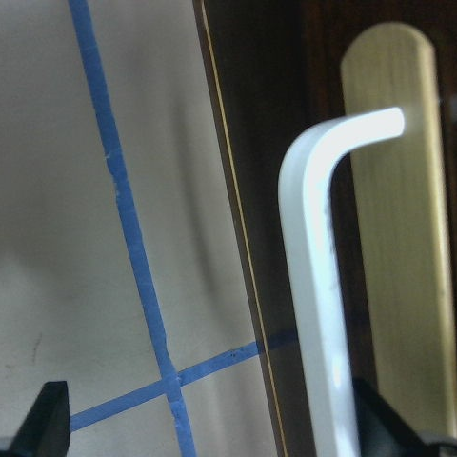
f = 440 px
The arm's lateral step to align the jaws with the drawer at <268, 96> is 3.6 centimetres to the right.
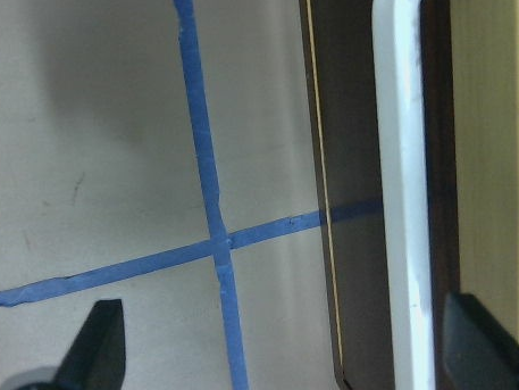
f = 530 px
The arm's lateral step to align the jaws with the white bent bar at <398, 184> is 3.3 centimetres to the right.
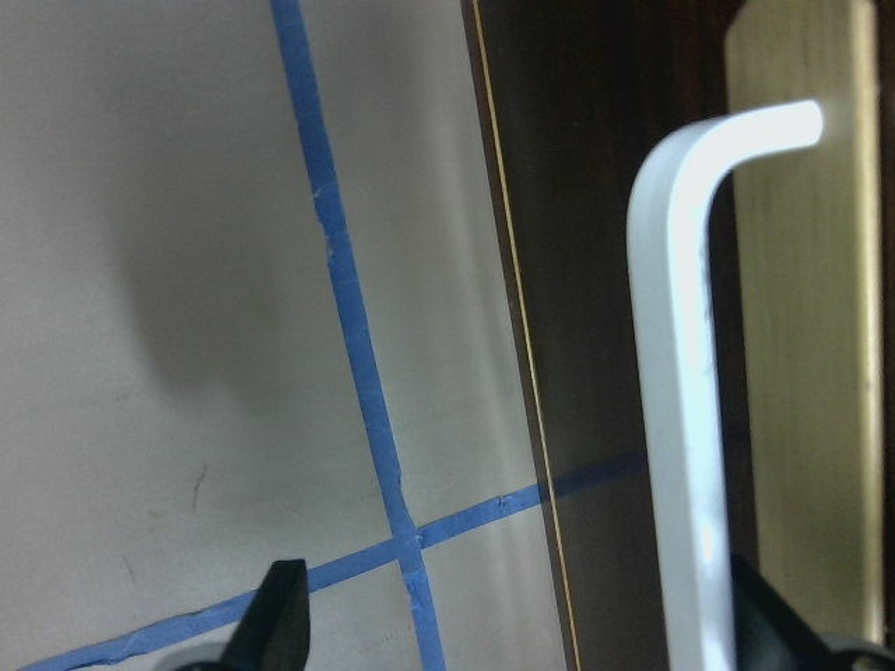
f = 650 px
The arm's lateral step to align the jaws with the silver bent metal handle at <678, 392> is 2.9 centimetres to the right.
